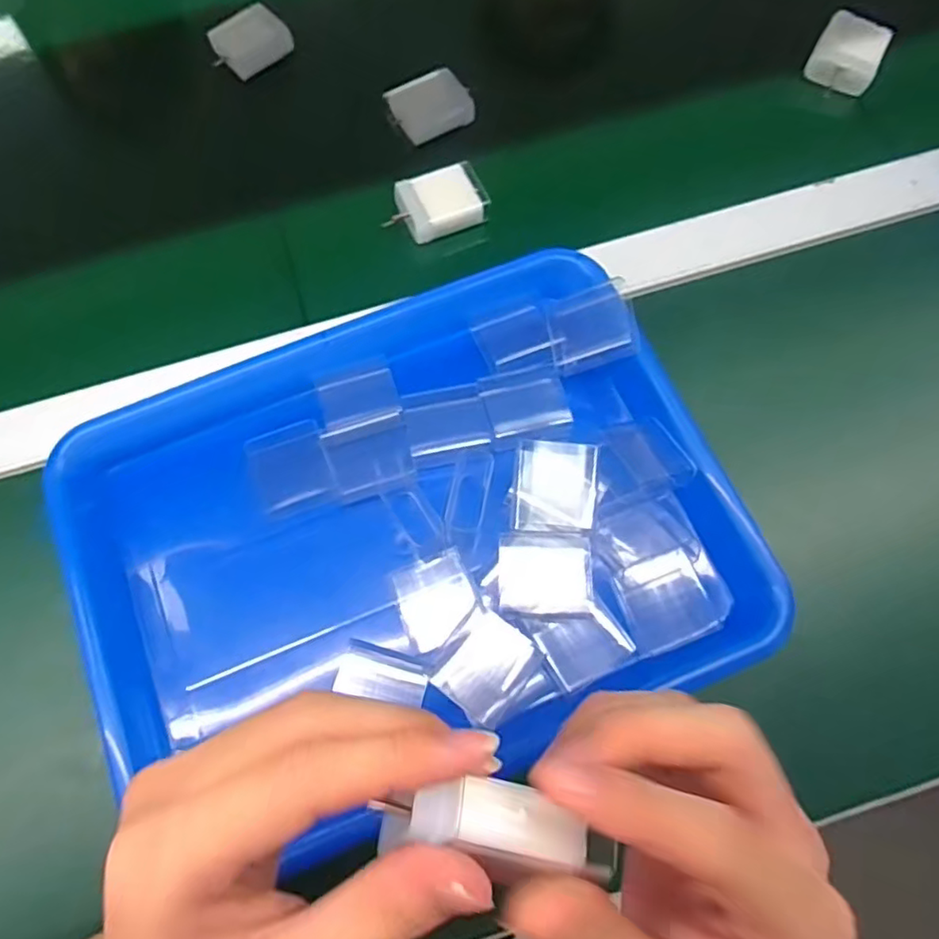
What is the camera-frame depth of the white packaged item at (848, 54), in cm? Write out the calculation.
Edges: (864, 17), (831, 91)
Actual span parallel to the image plane ≈ 5.6 cm
Apparent span = √((864 − 831)² + (91 − 17)²) = 81 px
Focal length ≈ 620 px
Depth = focal length × actual span ÷ apparent span = 620 × 5.6 ÷ 81 = 42.9 cm
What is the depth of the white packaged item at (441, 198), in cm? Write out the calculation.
Edges: (382, 226), (486, 194)
Actual span parallel to the image plane ≈ 7.1 cm
Apparent span = √((486 − 382)² + (226 − 194)²) = 109 px
Depth = focal length × actual span ÷ apparent span = 620 × 7.1 ÷ 109 = 40.4 cm
